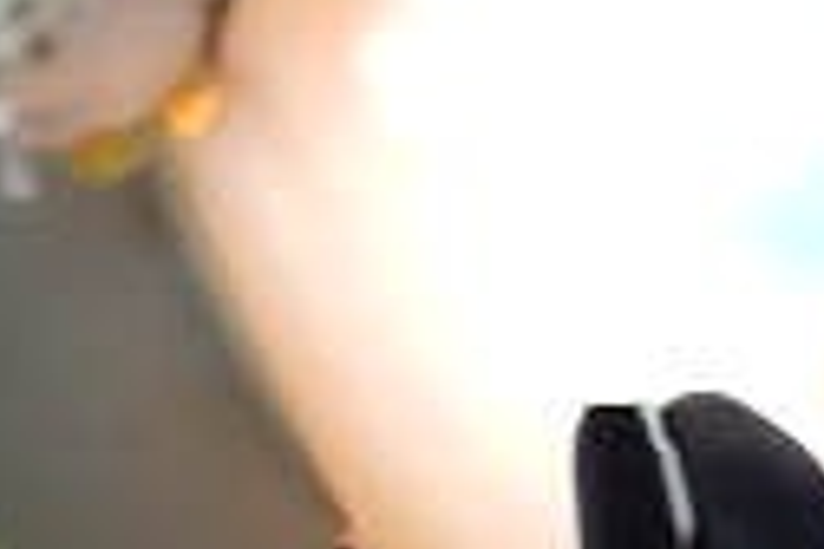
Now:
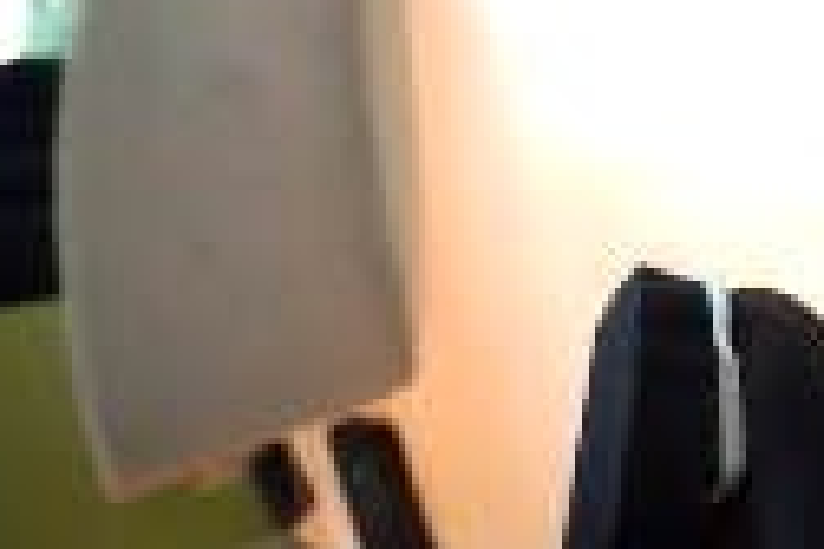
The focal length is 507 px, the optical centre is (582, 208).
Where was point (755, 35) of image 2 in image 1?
[562, 254]
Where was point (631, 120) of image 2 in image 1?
[444, 355]
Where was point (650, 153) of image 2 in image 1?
[480, 395]
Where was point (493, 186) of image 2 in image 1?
[343, 397]
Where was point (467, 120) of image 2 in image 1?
[290, 324]
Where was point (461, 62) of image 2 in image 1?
[255, 256]
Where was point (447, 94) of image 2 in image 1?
[261, 292]
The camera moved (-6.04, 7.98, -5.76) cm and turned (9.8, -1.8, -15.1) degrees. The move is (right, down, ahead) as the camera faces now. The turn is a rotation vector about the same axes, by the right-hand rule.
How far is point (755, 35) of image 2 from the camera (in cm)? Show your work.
In image 1: (562, 254)
Lens distortion: too large to triangulate
Depth by eye: about 15.3 cm
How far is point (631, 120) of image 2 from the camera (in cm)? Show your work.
In image 1: (444, 355)
Lens distortion: small
Corrected for the turn = (444, 355) rotated by (-9.8, 1.8, 15.1) degrees = (406, 409)
Shift in y = 409 - 120 = 289 px
Pixels from centre = 409 - 208 = 201 px
Depth = (focal length * move down - pixels from centre * move ahead) / shift = (507 * 7.98 - 201 * (-5.76)) / 289 = (4045.86 - (-1157.76)) / 289 = 5203.62 / 289 = 18.0 cm
